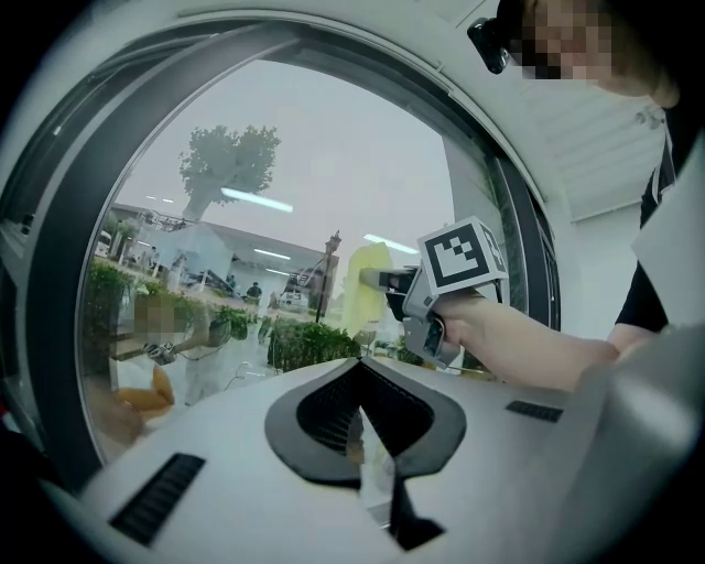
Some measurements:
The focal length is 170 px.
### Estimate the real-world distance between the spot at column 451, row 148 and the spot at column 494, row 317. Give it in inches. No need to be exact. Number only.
52

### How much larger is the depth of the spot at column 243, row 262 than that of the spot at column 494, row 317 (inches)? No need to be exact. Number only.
12

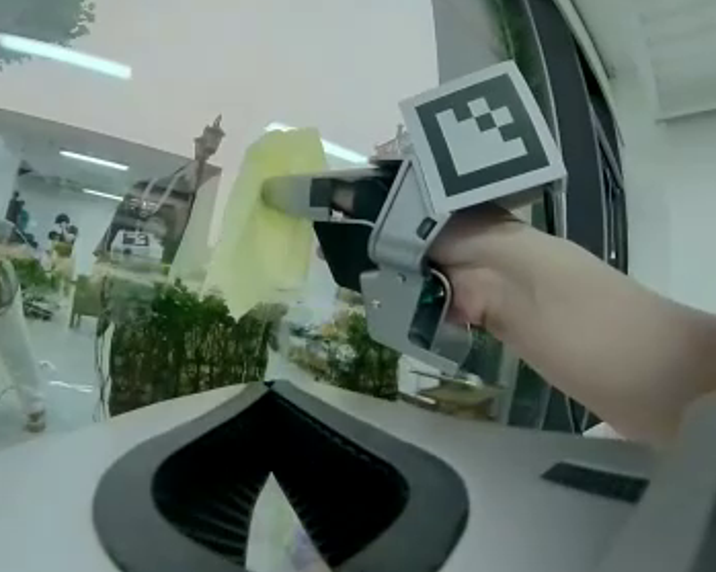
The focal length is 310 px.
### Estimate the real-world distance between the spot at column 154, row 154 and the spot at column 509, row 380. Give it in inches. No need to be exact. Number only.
41

